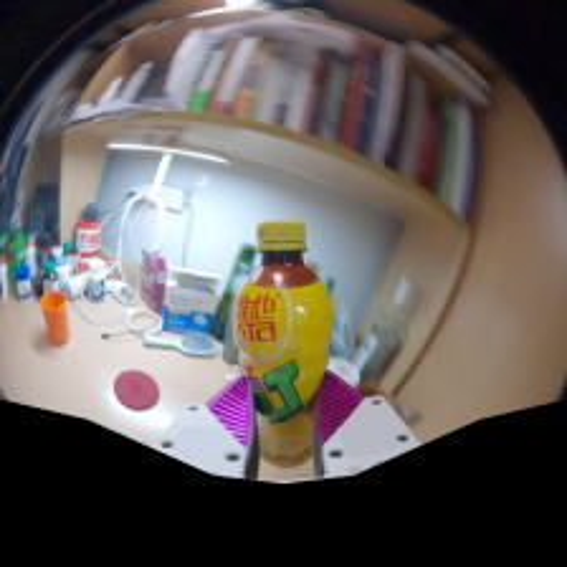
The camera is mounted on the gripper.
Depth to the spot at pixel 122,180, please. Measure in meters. Roughly 0.586 m
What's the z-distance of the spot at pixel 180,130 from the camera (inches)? Roughly 11.7 in
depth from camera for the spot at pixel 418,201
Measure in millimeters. Roughly 307 mm
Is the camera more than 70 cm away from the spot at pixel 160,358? No
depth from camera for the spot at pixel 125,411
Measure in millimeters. Roughly 234 mm
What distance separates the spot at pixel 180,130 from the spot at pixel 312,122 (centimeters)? Roughly 23.5 cm
